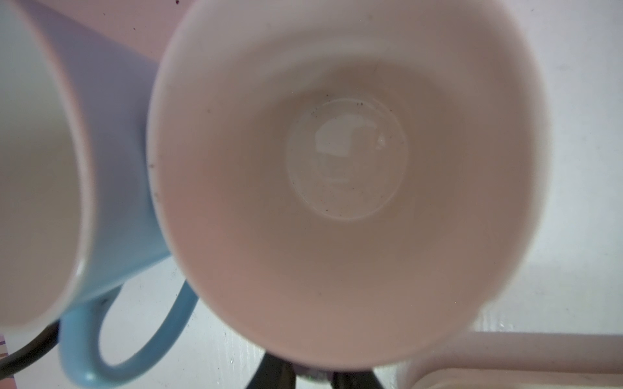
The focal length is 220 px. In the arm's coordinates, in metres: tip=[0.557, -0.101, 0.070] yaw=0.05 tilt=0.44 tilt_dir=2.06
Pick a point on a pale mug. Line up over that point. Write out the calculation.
Pale mug: pixel (347, 161)
Going straight down, the gripper lands at: (327, 266)
Offset right in the picture: about 0.013 m
Offset up in the picture: about 0.064 m
Picture right, in the arm's axes = (cos(yaw), sin(yaw)) = (cos(0.05), sin(0.05)) = (0.999, 0.050)
Picture up, in the arm's axes = (-sin(yaw), cos(yaw)) = (-0.050, 0.999)
Move = offset right * picture right + offset up * picture up = 0.013 * (0.999, 0.050) + 0.064 * (-0.050, 0.999) = (0.010, 0.065) m
New position = tip + move = (0.557, -0.101) + (0.010, 0.065) = (0.567, -0.036) m
Length of the move = sqrt(0.010^2 + 0.065^2) = 0.066 m
Already lined up (within 0.02 m)? 0.066 >= 0.02, so no
